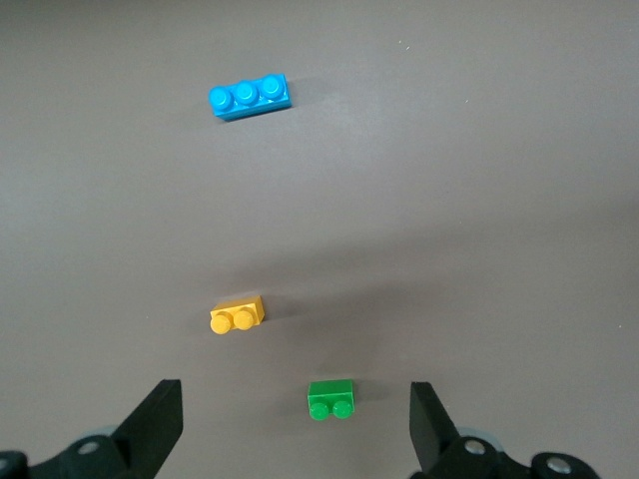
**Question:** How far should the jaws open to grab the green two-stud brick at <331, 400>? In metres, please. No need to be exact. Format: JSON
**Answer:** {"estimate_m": 0.06}

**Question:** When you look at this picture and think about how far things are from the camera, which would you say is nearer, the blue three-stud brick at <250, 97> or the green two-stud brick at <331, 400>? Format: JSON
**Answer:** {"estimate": "blue three-stud brick"}

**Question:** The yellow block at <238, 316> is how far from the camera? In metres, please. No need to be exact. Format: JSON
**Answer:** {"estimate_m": 0.50}

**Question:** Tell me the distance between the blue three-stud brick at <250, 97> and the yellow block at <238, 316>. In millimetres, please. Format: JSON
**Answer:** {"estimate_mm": 273}

